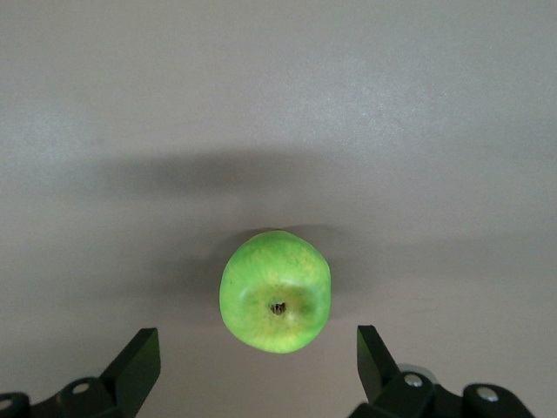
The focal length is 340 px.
Operator: Find the distance between point (513, 131) and the camera. In inches, please. Use a full sentence.
Robot: Seen from the camera, point (513, 131) lies at a depth of 9.4 in.
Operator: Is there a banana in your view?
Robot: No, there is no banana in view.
Operator: i need the depth for the apple at pixel (276, 290)
In inches, please. Use a full sentence.
Robot: The apple at pixel (276, 290) has a depth from the camera of 8.2 in.
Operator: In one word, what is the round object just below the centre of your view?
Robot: Apple
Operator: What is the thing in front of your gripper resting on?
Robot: A green apple is resting on a plain grey surface.
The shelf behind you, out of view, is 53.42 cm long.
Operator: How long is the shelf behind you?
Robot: 53.42 cm
